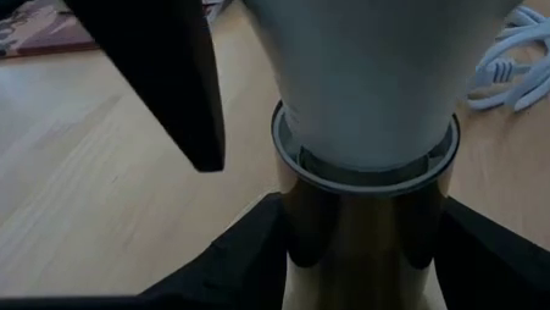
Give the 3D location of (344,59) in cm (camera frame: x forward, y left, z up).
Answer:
(5.3, -1.0, 1.3)

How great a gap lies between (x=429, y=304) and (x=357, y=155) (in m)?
0.078

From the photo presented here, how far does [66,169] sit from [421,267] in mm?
196

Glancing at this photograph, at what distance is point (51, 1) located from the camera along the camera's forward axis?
426 mm

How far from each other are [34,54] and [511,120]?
0.360 meters

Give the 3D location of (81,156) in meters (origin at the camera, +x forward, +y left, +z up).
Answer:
(0.230, 0.105, -0.001)

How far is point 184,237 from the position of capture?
0.174 meters

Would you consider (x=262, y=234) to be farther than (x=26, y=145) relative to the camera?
No

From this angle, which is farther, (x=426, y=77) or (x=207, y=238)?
(x=207, y=238)

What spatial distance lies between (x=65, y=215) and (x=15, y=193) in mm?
39

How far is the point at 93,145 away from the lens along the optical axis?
236 mm

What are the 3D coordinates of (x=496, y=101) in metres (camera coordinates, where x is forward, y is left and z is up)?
(0.200, -0.120, 0.029)

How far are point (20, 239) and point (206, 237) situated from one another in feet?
0.285

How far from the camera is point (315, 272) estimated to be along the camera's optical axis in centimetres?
9.6

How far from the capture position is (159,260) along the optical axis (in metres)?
0.168

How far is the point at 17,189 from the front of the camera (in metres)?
0.218

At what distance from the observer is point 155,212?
7.40 inches

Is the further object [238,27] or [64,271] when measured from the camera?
[238,27]

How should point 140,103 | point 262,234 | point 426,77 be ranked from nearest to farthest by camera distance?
point 426,77
point 262,234
point 140,103

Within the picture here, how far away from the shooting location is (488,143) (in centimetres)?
18.6

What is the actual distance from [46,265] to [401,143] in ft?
0.548

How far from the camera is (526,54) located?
22.7 centimetres

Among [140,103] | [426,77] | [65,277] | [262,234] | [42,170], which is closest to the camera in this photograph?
[426,77]
